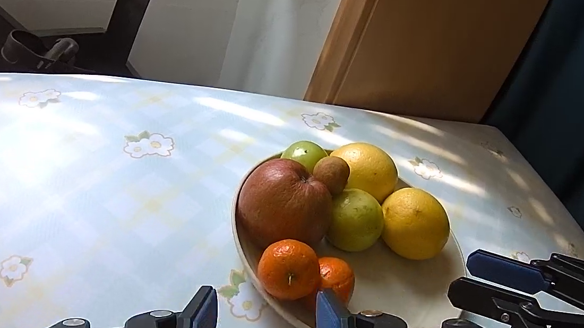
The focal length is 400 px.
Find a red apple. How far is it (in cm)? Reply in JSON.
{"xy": [282, 203], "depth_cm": 24.9}
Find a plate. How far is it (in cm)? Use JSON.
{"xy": [409, 289], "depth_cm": 29.3}
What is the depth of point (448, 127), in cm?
54.6
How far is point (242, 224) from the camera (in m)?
0.266
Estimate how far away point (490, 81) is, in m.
0.553
